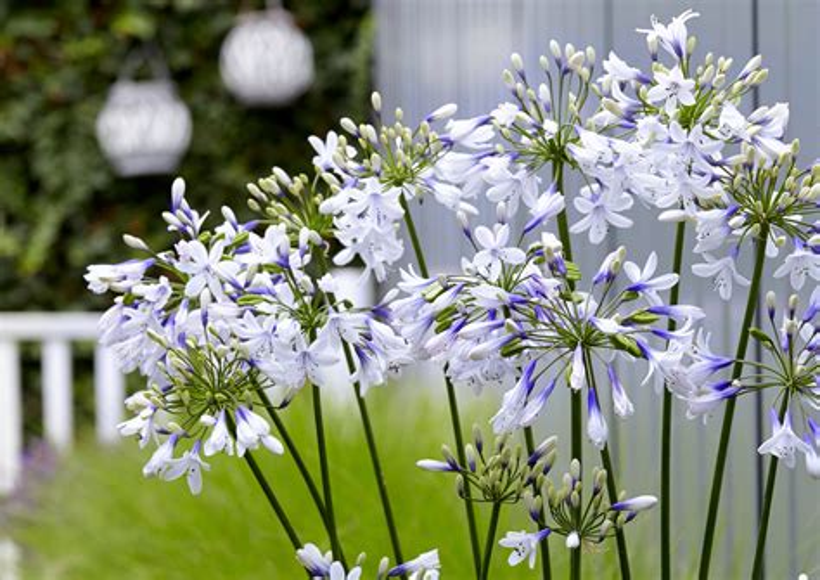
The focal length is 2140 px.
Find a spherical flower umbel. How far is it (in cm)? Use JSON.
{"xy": [229, 335], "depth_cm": 133.2}
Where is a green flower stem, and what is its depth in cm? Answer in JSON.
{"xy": [371, 444], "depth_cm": 139.0}
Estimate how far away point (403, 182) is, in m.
1.40
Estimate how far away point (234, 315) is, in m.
1.33
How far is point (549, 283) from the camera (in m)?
1.25
